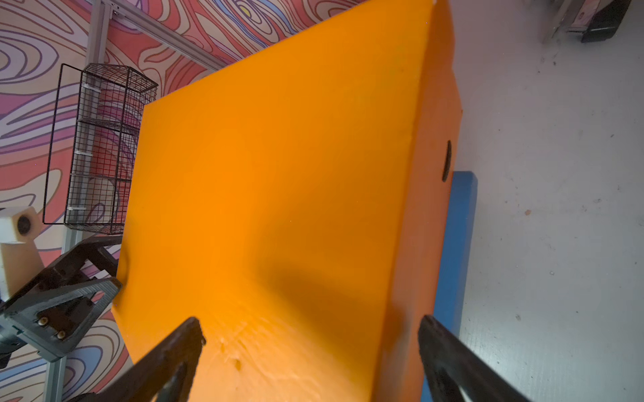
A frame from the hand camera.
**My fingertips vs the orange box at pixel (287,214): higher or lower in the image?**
Lower.

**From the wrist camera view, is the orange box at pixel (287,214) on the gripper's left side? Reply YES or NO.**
YES

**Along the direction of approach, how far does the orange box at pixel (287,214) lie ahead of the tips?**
About 3.7 cm.

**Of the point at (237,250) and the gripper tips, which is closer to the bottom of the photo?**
The gripper tips.

